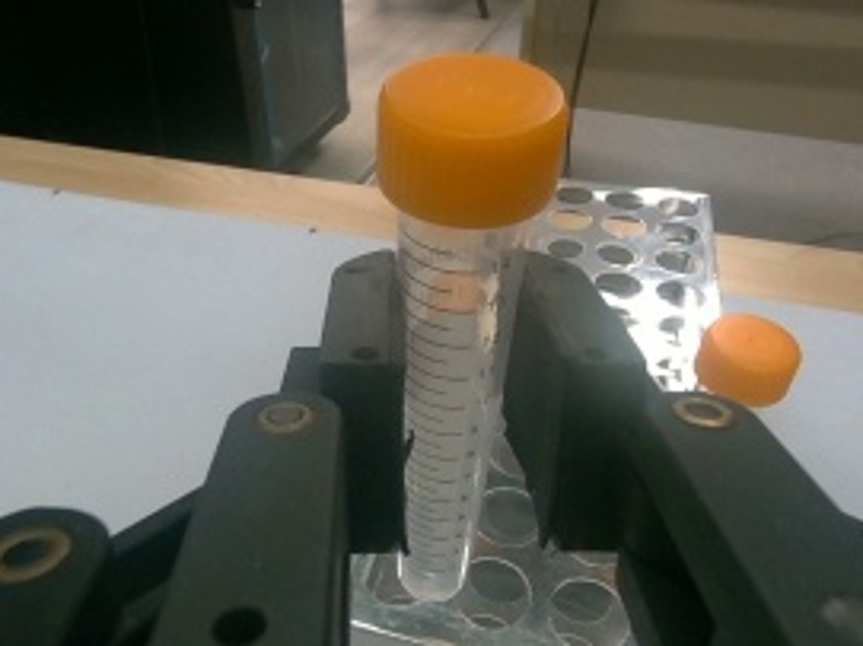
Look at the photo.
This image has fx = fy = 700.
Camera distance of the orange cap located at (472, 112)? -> approximately 6.3 centimeters
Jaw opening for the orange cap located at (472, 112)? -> approximately 1.7 centimeters
